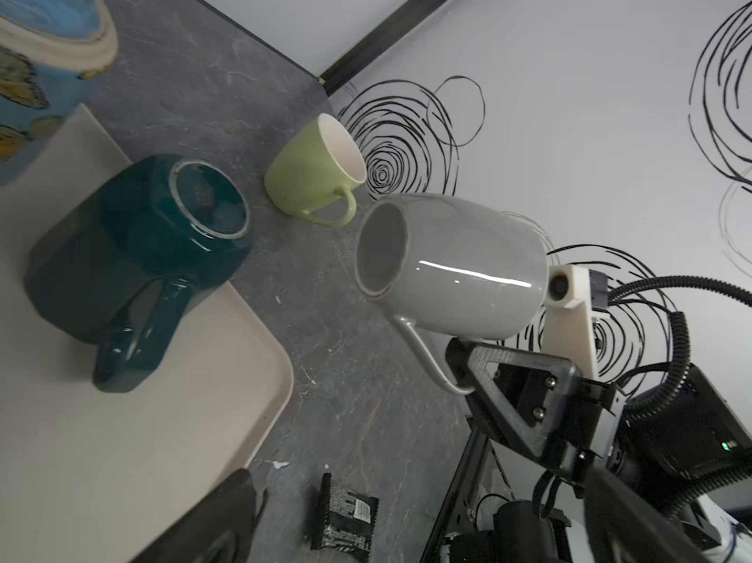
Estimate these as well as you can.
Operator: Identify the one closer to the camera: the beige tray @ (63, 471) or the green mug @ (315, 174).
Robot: The beige tray is closer to the camera.
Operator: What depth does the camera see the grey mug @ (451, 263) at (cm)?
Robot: It's roughly 18.3cm from the lens.
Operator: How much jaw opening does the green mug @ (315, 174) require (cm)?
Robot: I'd estimate 9.5cm.
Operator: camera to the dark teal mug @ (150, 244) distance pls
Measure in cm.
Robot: 18.0cm or so.
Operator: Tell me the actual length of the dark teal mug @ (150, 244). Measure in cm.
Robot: Looks like 12.7cm.
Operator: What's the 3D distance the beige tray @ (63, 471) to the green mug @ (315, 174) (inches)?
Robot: About 11.8in apart.
